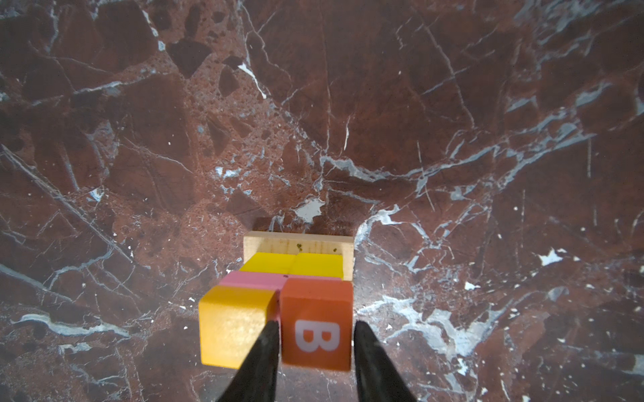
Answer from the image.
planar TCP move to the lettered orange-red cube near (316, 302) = 2 mm to the right, 14 mm up.
